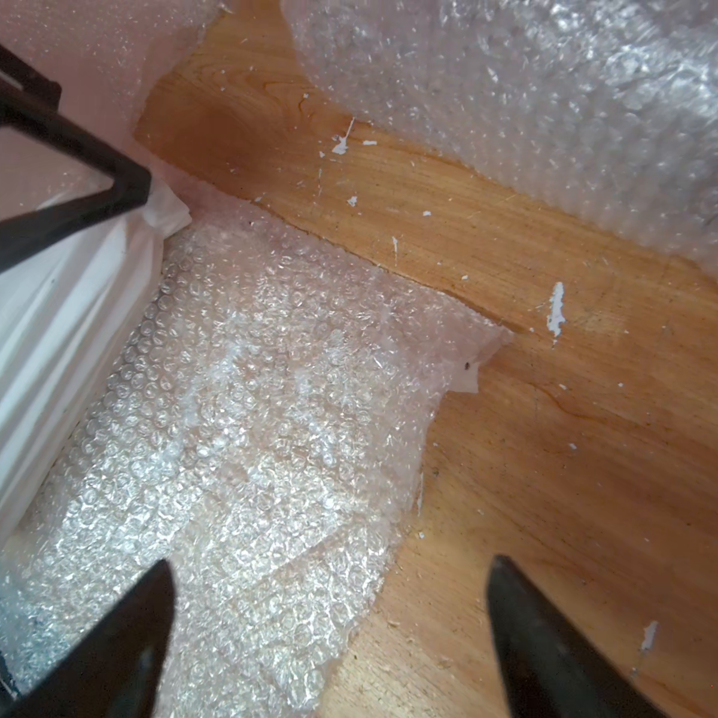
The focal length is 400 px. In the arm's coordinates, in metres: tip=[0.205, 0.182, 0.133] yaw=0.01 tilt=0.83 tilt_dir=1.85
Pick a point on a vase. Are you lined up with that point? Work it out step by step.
Vase: pixel (7, 385)
Spot straight below the gripper: (401, 535)
Offset right in the image ~ -0.215 m
Offset up in the image ~ 0.073 m
Image right, in the arm's axes = (cos(yaw), sin(yaw)) = (cos(0.01), sin(0.01)) = (1.000, 0.010)
Image up, in the arm's axes = (-sin(yaw), cos(yaw)) = (-0.010, 1.000)
Move = offset right * image right + offset up * image up = -0.215 * (1.000, 0.010) + 0.073 * (-0.010, 1.000) = (-0.216, 0.071) m
Target = tip + move = (0.205, 0.182) + (-0.216, 0.071) = (-0.011, 0.253) m
Length of the move = sqrt((-0.216)**2 + 0.071**2) = 0.227 m
Lined up (within 0.02 m)? 0.227 >= 0.02, so no
